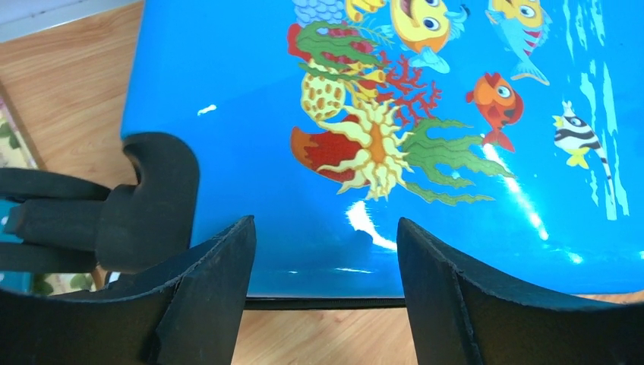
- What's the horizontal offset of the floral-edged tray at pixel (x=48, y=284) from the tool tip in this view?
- Should be 26 cm left.
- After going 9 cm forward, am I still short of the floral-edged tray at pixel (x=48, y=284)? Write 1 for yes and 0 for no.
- 0
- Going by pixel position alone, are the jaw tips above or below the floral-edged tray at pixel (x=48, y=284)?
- In the photo, the jaw tips are above the floral-edged tray at pixel (x=48, y=284).
